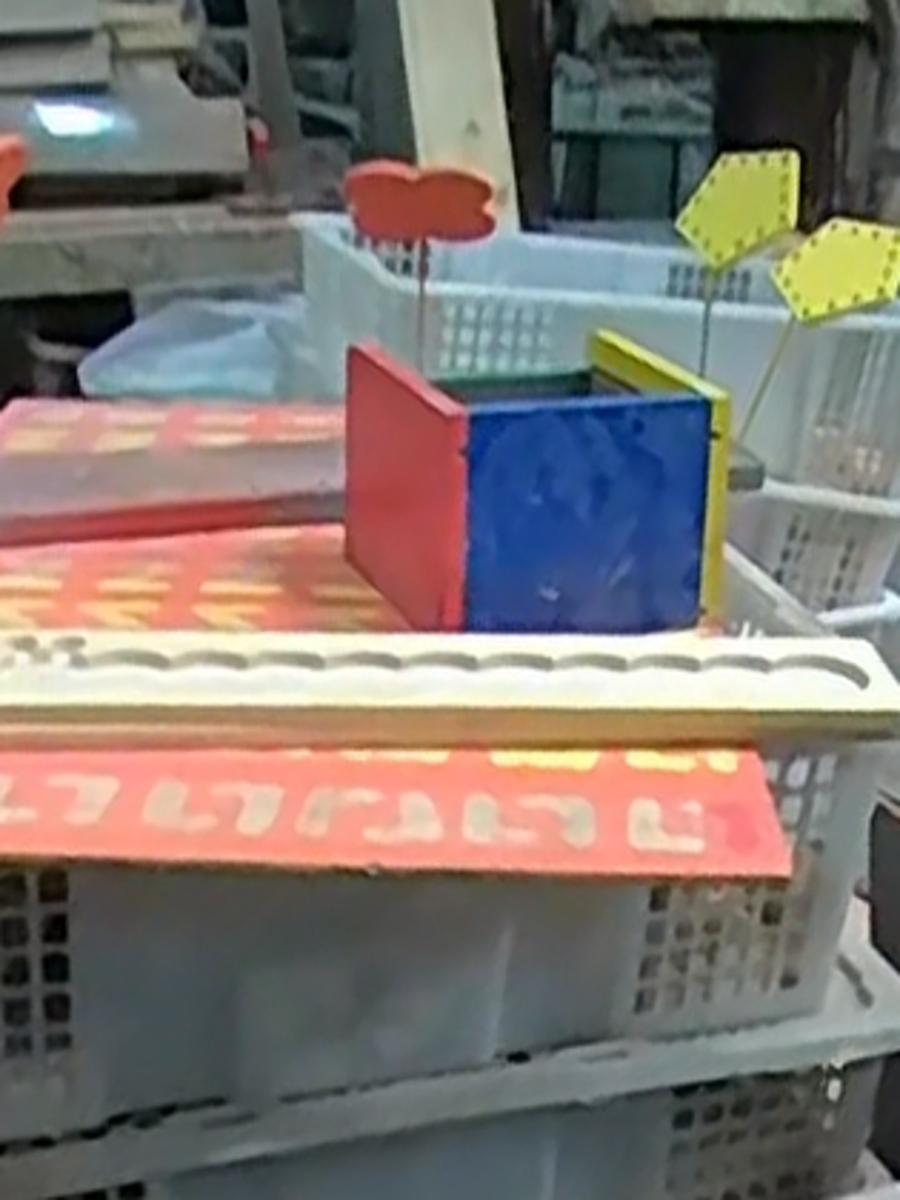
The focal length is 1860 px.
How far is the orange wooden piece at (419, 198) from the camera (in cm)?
97.6
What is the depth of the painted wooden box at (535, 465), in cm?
87.1
